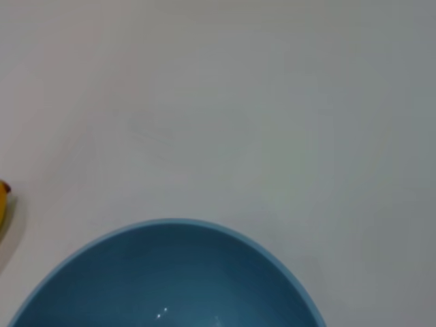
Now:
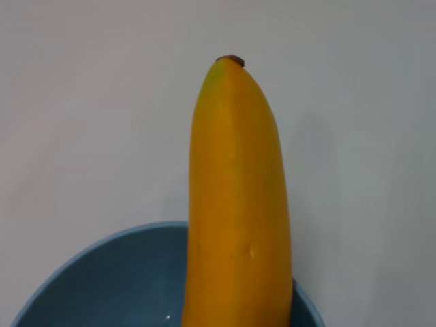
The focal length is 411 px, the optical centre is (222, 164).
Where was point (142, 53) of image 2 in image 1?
[84, 26]
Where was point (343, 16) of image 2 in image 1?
[272, 10]
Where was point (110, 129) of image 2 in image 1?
[51, 97]
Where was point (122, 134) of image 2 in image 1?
[62, 102]
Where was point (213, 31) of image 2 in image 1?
[155, 12]
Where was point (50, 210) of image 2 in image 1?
out of view
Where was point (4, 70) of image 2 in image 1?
out of view
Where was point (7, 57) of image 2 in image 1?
out of view
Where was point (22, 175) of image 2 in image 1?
out of view
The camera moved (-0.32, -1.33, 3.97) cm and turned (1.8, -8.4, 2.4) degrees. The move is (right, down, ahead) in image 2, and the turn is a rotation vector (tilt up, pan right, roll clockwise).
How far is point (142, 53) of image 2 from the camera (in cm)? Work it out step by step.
In image 1: (84, 26)
Lens distortion: small
With the camera's turn undone = (84, 26) rotated by (-1.8, 8.4, -2.4) degrees = (144, 49)
Disparity in y = 49 − 53 = -4 px, too small to triangulate
Estimated depth ≈ 43.9 cm
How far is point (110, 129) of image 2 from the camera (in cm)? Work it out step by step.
In image 1: (51, 97)
Lens distortion: small
With the camera's turn undone = (51, 97) rotated by (-1.8, 8.4, -2.4) degrees = (116, 119)
Disparity in y = 119 − 129 = -10 px
Pixels from centre = 119 − 164 = -45 px
Depth = (focal length × move down − pixels from centre × move ahead) ÷ disparity = (411 × (-1.33) − (-45) × 3.97) ÷ (-10) = (-546.63 − (-178.65)) ÷ (-10) = -367.98 ÷ (-10) = 36.8 cm
